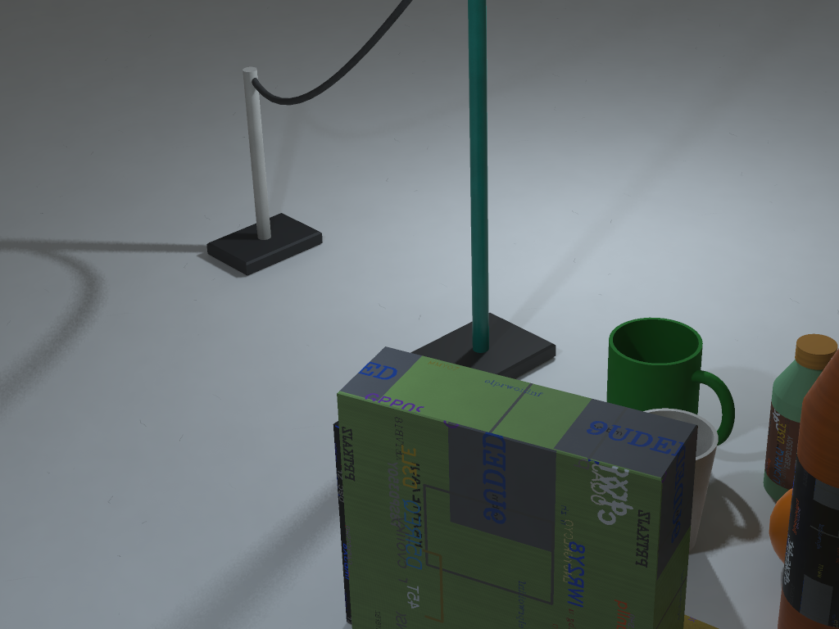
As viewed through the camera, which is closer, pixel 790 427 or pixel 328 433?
pixel 790 427

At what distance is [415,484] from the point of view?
869 mm

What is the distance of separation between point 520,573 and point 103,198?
988 millimetres

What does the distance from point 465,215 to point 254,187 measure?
234 millimetres

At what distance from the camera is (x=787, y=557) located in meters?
1.050

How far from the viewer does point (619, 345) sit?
1268 mm

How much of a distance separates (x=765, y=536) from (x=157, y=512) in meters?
0.467

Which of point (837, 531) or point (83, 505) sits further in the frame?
point (83, 505)

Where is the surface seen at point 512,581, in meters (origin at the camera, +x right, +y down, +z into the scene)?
(0.051, 0.147, 0.868)

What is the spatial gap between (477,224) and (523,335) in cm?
13.6

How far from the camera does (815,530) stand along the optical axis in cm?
100.9

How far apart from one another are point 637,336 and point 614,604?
0.463 m

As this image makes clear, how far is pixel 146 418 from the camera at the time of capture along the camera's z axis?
134.6cm

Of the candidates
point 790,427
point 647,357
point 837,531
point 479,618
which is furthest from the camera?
point 647,357

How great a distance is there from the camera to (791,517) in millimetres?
1035

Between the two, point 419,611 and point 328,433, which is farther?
point 328,433

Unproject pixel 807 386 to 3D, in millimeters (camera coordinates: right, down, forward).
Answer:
(287, 53, 1168)

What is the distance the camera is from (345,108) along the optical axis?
192.6 centimetres

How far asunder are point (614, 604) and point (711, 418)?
19.89 inches

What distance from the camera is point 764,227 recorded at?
1.620m

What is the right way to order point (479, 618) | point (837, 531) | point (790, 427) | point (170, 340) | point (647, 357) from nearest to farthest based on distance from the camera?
1. point (479, 618)
2. point (837, 531)
3. point (790, 427)
4. point (647, 357)
5. point (170, 340)

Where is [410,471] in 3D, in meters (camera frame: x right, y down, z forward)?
(-0.005, 0.086, 0.866)

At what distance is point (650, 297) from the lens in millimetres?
1501
